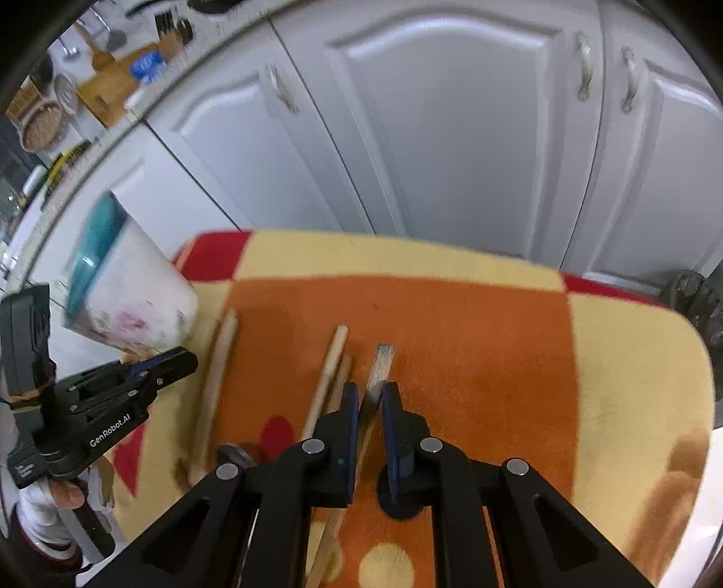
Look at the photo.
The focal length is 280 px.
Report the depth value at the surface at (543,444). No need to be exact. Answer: It's 11 cm away.
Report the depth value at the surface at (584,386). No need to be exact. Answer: It's 11 cm away.
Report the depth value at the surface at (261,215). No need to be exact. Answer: It's 70 cm away.
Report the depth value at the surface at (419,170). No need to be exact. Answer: It's 43 cm away.
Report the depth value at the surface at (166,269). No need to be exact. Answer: It's 20 cm away.
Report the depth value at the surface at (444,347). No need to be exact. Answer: It's 15 cm away.
